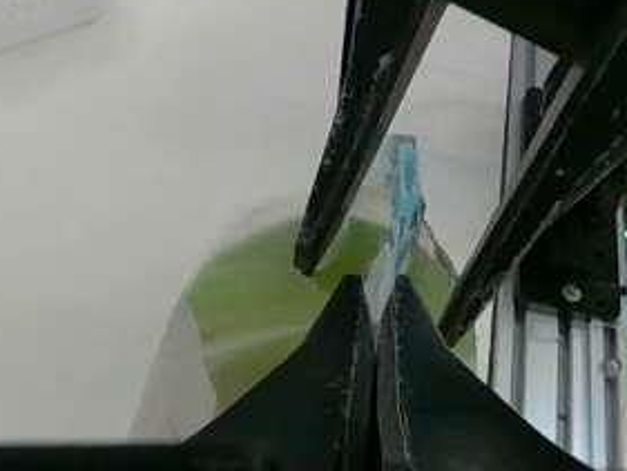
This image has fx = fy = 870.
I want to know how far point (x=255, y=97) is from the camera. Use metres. 0.629 metres
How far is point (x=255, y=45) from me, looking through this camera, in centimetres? 65.8 centimetres
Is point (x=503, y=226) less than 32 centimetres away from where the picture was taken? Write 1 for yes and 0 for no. 1
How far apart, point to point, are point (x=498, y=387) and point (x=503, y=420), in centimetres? 45.4 centimetres
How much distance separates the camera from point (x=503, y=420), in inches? 3.4 inches
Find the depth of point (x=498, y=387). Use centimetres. 52.4 centimetres
